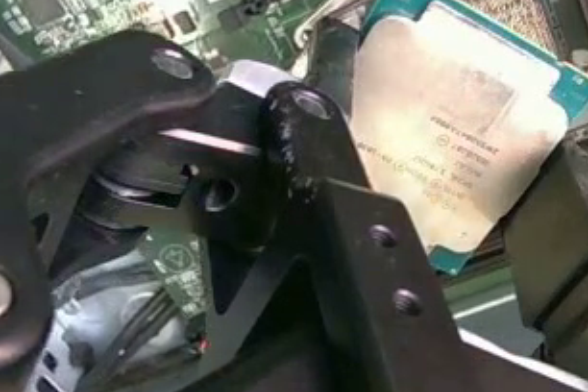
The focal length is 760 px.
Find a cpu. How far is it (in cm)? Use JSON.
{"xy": [444, 141], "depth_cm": 14.6}
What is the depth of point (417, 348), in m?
0.073
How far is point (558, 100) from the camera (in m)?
0.144
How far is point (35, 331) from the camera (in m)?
0.062
